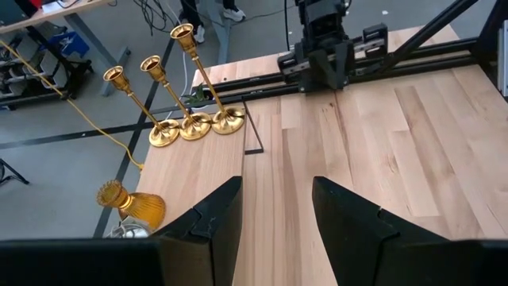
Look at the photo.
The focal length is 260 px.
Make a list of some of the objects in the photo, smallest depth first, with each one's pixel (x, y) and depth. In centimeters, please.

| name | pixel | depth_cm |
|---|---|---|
| amber glass vase | [150, 208] | 40.2 |
| gold candlestick holder | [227, 120] | 48.5 |
| gold candlestick holder | [194, 126] | 49.9 |
| gold candlestick holder | [164, 133] | 50.7 |
| blue plastic bin | [75, 44] | 277.1 |

